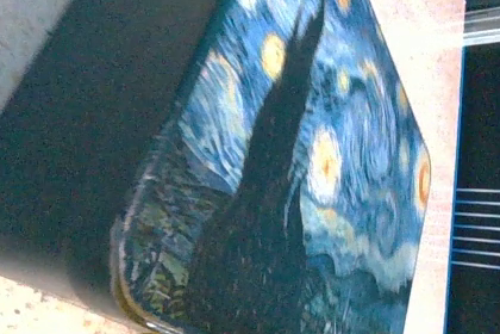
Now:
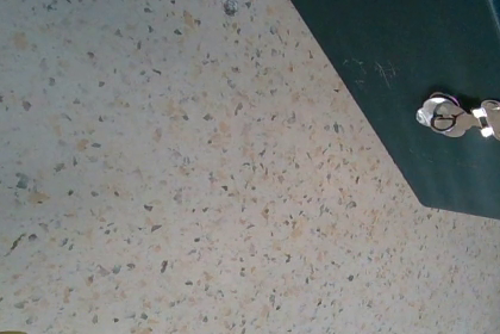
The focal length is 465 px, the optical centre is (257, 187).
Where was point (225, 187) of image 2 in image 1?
out of view
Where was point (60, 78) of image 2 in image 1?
out of view
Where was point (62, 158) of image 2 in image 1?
out of view
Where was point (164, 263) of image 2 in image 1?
out of view
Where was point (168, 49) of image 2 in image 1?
out of view
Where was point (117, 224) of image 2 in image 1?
out of view
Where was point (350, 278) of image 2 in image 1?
out of view
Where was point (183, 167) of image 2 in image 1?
out of view
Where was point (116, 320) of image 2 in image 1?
out of view
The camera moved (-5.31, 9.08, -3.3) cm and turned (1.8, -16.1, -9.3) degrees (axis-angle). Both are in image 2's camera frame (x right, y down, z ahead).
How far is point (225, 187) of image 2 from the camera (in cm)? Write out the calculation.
Same point in image 1: out of view, so can't triangulate
Depth by eye ≈ 17.2 cm
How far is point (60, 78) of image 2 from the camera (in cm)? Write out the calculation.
Same point in image 1: out of view, so can't triangulate
Depth by eye ≈ 13.0 cm
